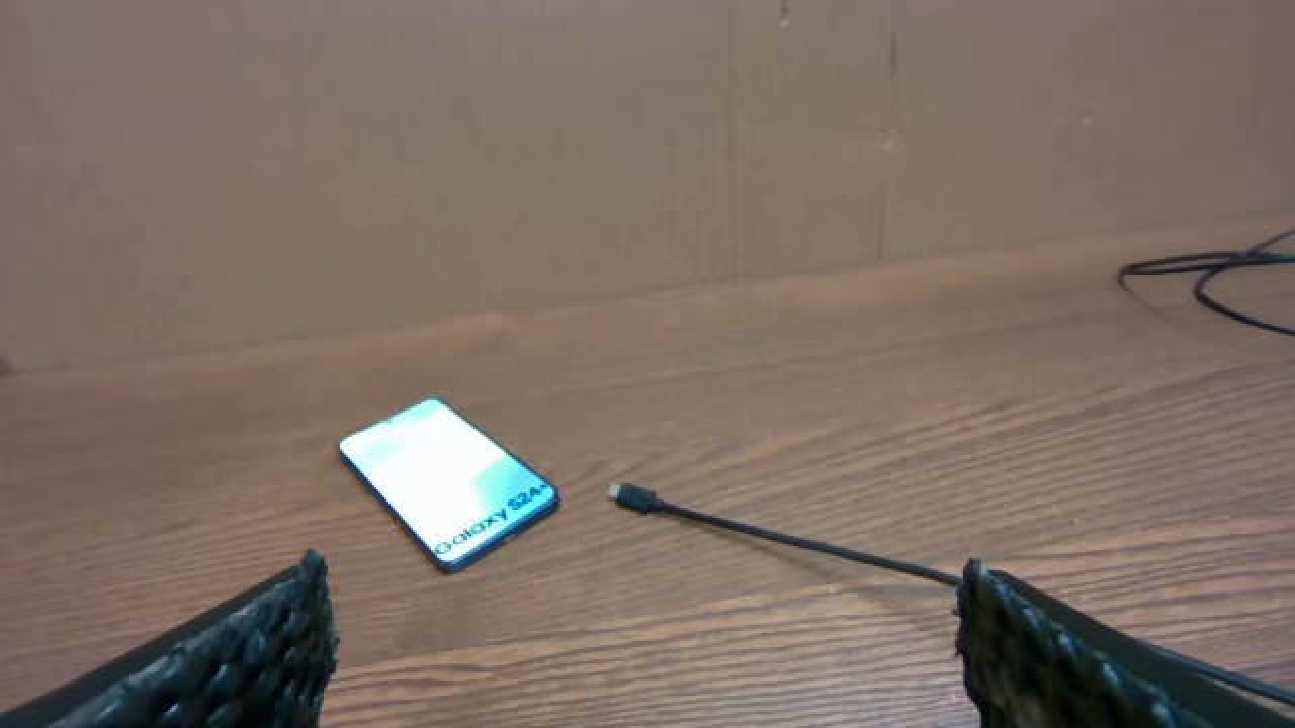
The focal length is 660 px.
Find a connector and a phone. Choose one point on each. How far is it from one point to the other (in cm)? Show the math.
Connector: pixel (632, 496), depth ≈ 36.8 cm
Phone: pixel (466, 496), depth ≈ 37.4 cm
Gap in the image plane ≈ 9.5 cm
Depth gap = 37.4 - 36.8 = 0.6 cm
Distance = sqrt(gap in the image plane^2 + depth gap^2) = sqrt(9.5^2 + 0.6^2) = 9.5 cm
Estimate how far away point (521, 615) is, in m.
0.31
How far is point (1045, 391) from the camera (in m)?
0.43
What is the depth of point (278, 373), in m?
0.55
